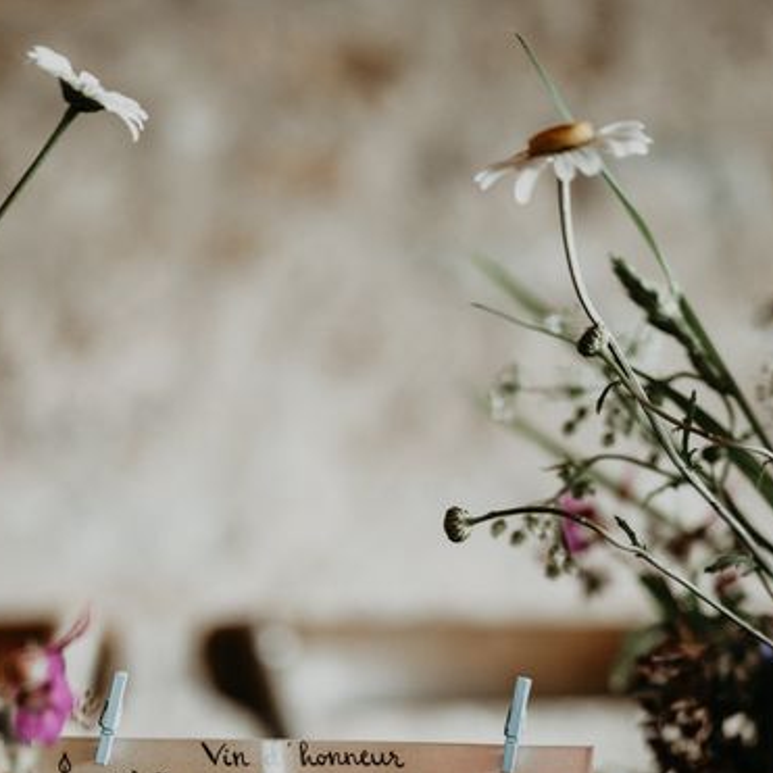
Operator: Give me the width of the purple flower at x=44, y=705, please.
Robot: about 0.015 m
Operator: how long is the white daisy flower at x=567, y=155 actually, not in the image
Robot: about 0.045 m
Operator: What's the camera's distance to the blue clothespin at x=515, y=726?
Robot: about 0.512 m
